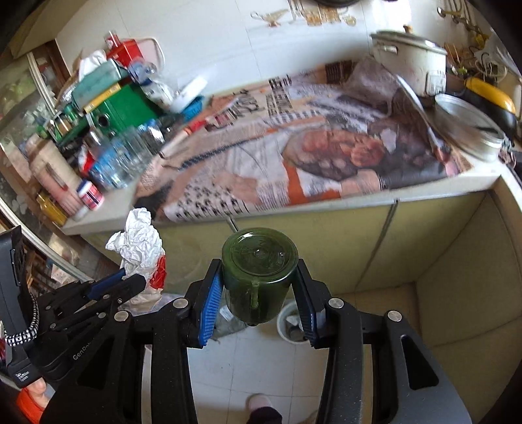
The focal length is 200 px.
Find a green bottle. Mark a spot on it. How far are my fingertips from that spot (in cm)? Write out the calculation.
Where the fingertips would meet: at (257, 270), depth ≈ 12.9 cm
Green bottle: at (258, 274), depth ≈ 10.2 cm
Ahead = object depth − fingertip depth = 10.2 − 12.9 = -2.7 cm
Right of the fingertips ≈ 0.0 cm
Down from the fingertips ≈ -0.6 cm
Distance = √(ahead² + right² + down²) = √((-2.7)² + 0.0² + (-0.6)²) = 2.8 cm
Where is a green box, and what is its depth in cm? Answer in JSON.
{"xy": [124, 104], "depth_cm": 45.4}
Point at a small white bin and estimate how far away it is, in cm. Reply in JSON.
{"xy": [290, 321], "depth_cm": 70.8}
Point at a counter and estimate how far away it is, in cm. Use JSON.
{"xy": [424, 192], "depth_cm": 26.1}
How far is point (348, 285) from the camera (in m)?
0.684
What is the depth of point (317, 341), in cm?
6.0
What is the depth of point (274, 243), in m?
0.117
